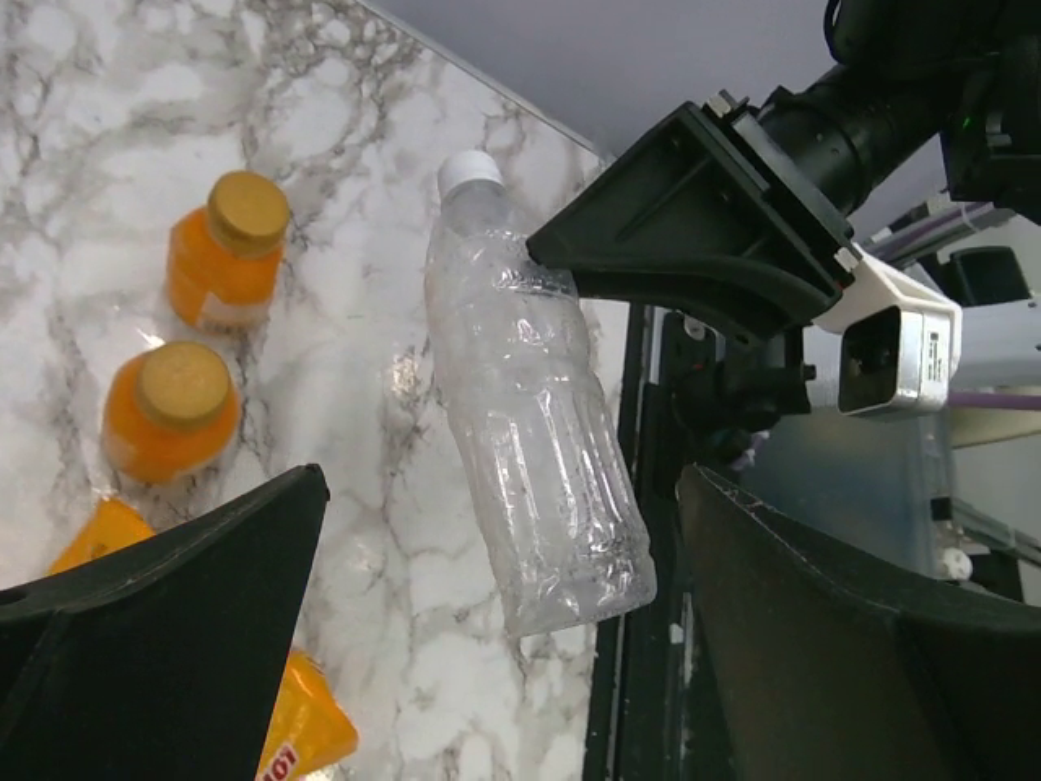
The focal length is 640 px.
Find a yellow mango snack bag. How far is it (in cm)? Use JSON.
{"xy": [313, 733], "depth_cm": 32.8}
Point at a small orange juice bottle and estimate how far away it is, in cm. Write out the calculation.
Location: (225, 248)
Edges: (171, 241), (280, 260)
Span in the image = √((280 - 171)² + (260 - 241)²) = 111 px
Actual span ≈ 5.8 cm
Distance from the camera = focal length · actual span / span in the image = 640 · 5.8 / 111 = 33.4 cm
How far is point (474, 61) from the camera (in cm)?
65.1
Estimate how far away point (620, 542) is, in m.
0.226
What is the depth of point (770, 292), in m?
0.257
